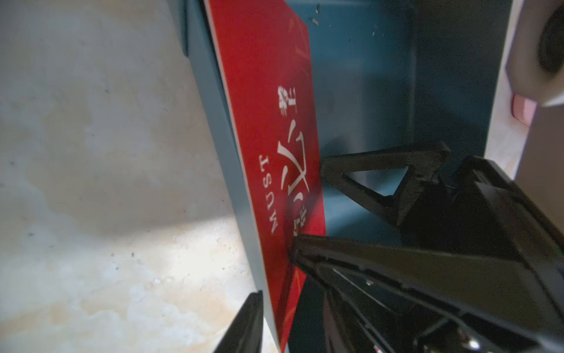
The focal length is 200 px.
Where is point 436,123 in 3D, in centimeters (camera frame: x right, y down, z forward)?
(13.6, -5.2, 18.0)

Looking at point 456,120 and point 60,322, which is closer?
point 60,322

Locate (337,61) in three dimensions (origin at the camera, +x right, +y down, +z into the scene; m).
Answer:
(0.036, -0.083, 0.143)

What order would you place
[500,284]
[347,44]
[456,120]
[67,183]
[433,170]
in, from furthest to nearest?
[456,120] → [347,44] → [433,170] → [67,183] → [500,284]

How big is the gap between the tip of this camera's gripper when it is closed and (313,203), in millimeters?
61

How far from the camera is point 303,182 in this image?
12.1 centimetres

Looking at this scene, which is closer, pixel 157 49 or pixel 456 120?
pixel 157 49

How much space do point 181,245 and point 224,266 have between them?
1.30 inches

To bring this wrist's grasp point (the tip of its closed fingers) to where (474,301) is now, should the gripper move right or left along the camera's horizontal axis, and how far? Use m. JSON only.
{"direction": "right", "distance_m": 0.055}

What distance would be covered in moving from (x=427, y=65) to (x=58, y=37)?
0.778 feet

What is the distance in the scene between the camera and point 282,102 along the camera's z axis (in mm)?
92

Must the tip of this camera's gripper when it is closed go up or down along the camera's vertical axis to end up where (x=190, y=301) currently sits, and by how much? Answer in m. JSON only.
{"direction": "down", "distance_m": 0.023}

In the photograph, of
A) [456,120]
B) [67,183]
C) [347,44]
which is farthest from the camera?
[456,120]

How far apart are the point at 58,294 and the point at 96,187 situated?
55 mm

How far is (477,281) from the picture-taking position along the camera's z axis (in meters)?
0.06

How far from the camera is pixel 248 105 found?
70 mm

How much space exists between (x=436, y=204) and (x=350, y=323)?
0.10 metres

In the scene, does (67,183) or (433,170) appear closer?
(67,183)

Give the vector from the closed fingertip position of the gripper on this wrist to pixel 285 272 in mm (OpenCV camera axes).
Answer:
(-1, -9, 6)

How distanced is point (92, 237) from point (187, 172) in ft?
0.18

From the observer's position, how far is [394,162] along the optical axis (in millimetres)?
127

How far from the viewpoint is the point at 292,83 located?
103 millimetres

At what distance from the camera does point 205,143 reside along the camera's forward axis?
4.55 inches

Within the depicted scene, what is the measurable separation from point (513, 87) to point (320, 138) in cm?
33.8

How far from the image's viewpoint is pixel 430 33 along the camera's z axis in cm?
16.3

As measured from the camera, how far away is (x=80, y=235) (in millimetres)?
98

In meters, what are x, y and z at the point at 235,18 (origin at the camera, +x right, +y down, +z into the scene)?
(-0.016, -0.049, 0.062)
